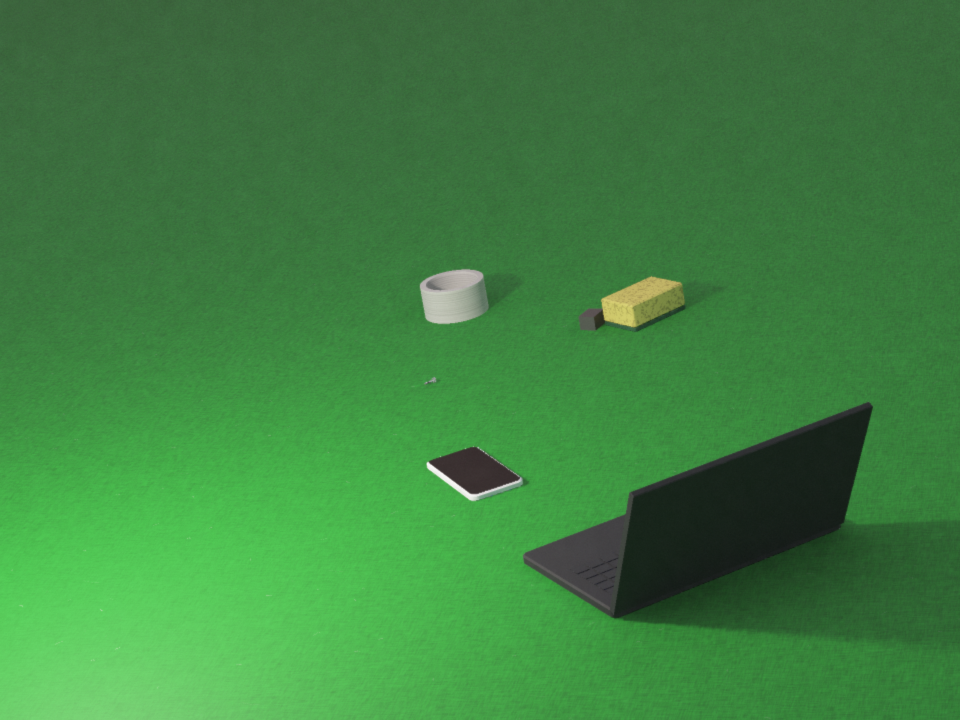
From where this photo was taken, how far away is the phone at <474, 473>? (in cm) Maybe 319 centimetres.
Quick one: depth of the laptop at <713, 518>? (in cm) Maybe 274 centimetres.
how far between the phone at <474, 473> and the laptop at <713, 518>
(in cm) approx 52 centimetres
